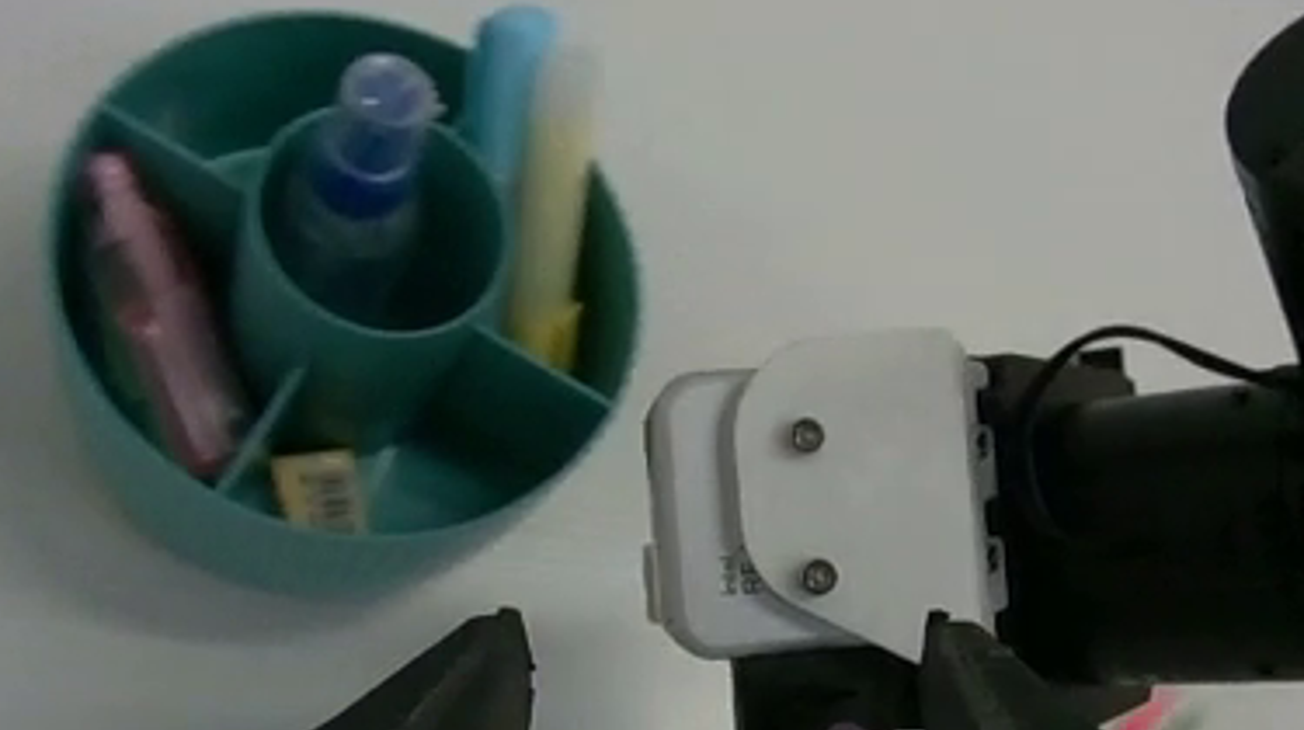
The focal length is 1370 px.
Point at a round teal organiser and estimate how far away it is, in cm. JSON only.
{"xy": [460, 425], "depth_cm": 40.0}
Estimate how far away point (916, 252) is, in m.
0.542
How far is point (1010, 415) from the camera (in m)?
0.244
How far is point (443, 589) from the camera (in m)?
0.422
